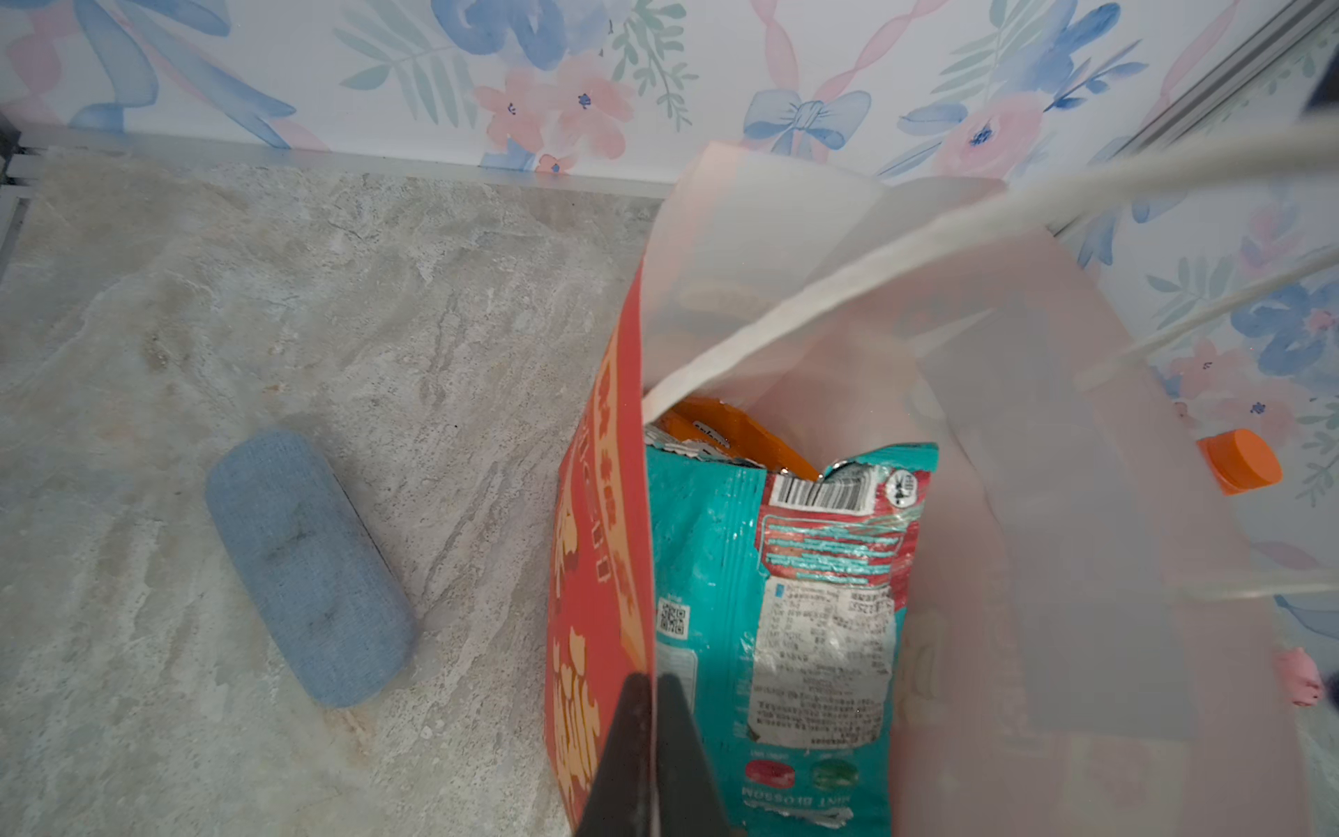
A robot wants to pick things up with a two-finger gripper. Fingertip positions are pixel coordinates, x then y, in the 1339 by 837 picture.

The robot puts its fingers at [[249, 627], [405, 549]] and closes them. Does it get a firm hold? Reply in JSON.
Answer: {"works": true}

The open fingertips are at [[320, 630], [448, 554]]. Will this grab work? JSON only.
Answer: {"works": false, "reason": "finger_hits_object"}

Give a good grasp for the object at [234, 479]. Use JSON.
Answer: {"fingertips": [[243, 613], [389, 524]]}

